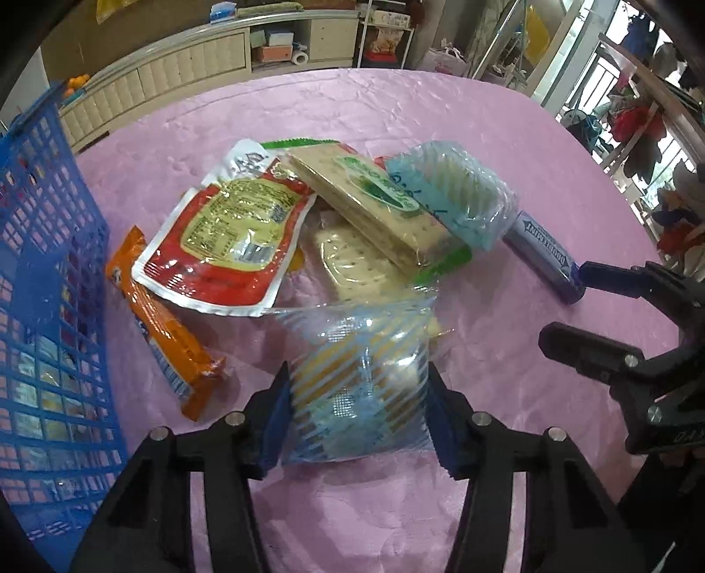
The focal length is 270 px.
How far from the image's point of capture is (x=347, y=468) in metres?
0.104

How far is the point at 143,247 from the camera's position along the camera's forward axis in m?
0.112

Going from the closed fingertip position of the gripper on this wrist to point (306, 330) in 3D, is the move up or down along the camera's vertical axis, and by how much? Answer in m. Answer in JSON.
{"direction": "up", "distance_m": 0.021}

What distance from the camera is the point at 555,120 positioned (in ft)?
1.188

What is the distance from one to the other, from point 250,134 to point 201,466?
23.5 centimetres

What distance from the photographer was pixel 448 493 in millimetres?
102

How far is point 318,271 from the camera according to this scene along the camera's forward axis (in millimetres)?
143

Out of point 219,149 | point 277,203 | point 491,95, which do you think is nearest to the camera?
point 277,203

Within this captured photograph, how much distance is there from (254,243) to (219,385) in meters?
0.074

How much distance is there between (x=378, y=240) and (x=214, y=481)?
11.3cm

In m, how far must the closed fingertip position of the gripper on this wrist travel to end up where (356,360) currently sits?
0.036

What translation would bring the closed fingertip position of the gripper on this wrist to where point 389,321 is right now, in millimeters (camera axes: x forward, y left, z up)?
(-29, -13, 25)

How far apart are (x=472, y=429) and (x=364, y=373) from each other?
0.043 m

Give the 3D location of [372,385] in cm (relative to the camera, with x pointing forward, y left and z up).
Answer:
(9.4, -0.6, -3.3)

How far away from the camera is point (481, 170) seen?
0.138m

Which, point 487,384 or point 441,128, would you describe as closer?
point 487,384

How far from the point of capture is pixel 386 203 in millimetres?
130

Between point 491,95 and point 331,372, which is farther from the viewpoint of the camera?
point 491,95

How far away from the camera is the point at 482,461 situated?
0.186 feet

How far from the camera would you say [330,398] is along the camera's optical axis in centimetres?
9.3

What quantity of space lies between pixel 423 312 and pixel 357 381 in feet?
0.123

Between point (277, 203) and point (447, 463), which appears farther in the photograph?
point (277, 203)

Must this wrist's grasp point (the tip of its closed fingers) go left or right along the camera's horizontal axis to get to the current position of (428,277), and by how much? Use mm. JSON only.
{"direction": "right", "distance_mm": 34}

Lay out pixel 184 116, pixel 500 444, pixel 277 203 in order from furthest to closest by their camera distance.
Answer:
pixel 184 116 → pixel 277 203 → pixel 500 444

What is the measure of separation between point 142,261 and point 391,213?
13.1 centimetres

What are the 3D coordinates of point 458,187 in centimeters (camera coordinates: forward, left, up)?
(13.1, -5.5, 5.9)

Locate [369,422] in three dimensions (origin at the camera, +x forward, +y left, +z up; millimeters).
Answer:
(92, -5, -47)
